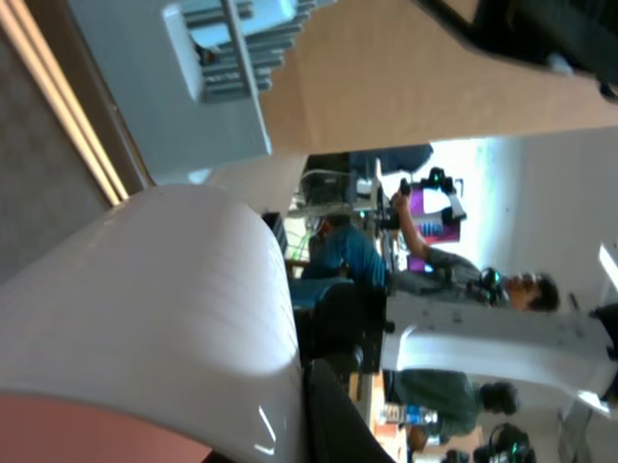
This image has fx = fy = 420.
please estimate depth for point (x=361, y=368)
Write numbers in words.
Sixteen inches

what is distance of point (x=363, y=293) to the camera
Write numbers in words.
Seventeen inches

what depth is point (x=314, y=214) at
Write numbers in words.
One hundred twenty-six inches

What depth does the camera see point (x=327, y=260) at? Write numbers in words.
Eighty-three inches

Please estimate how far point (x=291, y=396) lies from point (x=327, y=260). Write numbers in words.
Eighty-one inches

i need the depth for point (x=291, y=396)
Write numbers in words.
Three inches

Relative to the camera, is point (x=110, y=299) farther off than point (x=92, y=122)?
No

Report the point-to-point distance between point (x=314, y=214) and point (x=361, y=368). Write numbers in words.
One hundred eleven inches

